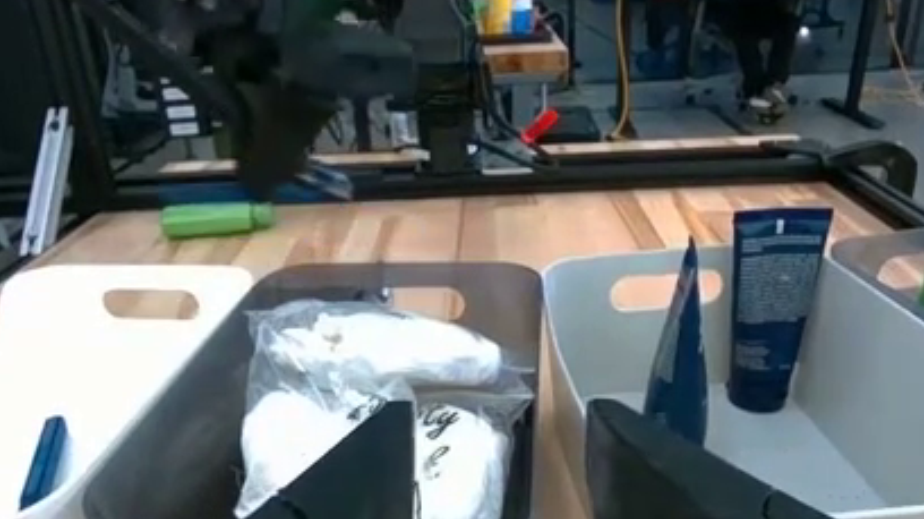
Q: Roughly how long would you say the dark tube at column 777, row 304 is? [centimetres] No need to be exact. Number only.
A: 10
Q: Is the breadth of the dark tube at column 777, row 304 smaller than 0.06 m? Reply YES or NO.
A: YES
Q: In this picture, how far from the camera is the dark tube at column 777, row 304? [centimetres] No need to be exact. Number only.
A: 35
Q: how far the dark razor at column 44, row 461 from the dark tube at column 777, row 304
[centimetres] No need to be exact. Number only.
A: 36
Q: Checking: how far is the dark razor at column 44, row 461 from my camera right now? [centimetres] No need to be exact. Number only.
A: 35
